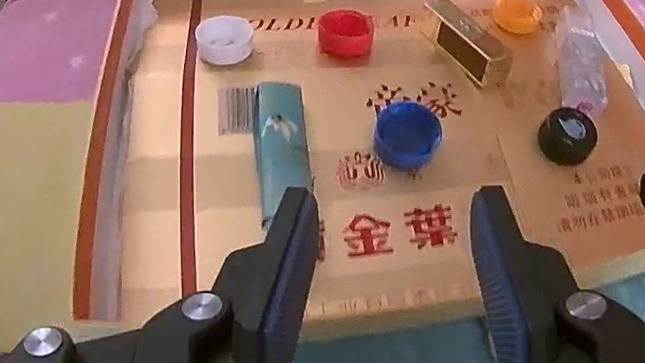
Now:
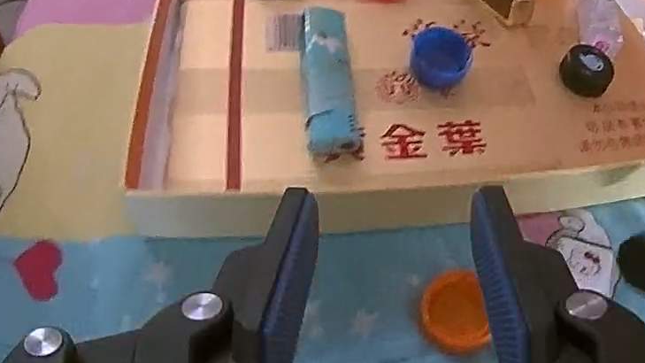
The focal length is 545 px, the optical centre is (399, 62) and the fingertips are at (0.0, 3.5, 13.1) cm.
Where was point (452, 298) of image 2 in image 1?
out of view
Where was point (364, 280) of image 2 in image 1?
out of view
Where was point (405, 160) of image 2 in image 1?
[369, 257]
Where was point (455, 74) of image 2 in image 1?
[422, 156]
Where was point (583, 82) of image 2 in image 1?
[563, 152]
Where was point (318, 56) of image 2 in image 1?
[273, 142]
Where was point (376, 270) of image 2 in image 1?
out of view
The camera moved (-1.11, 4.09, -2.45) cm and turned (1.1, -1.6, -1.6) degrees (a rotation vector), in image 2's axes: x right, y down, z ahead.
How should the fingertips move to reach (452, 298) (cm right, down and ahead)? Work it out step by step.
Match in image 1: out of view, so can't triangulate
Estimated depth ~ 18.4 cm
Right of the camera ~ 1.9 cm
Down from the camera ~ 8.6 cm
From the fingertips = (right, down, depth) - fingertips = (1.9, 8.6, 18.4) - (0.0, 3.5, 13.1) = (1.9, 5.1, 5.3) cm
Is that point where the fingertips would close? no
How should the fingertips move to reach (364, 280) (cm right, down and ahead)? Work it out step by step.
Match in image 1: out of view, so can't triangulate
Estimated depth ~ 19.2 cm
Right of the camera ~ -1.3 cm
Down from the camera ~ 8.2 cm
From the fingertips = (right, down, depth) - fingertips = (-1.3, 8.2, 19.2) - (0.0, 3.5, 13.1) = (-1.3, 4.7, 6.1) cm
Is that point where the fingertips would close? no
